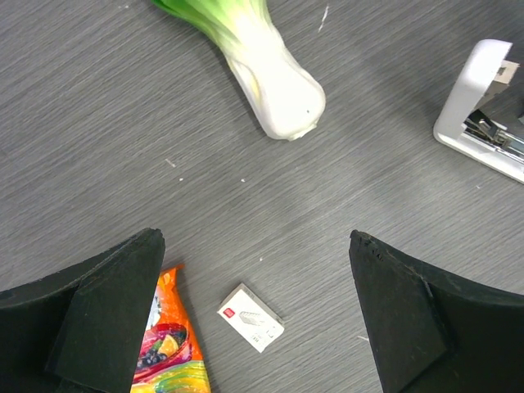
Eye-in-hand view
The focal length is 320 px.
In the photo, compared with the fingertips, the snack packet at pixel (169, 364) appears lower.
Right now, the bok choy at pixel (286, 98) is 12.3 cm from the gripper tips.
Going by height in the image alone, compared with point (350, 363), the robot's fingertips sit higher.
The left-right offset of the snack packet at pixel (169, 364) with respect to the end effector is 7.6 cm left.
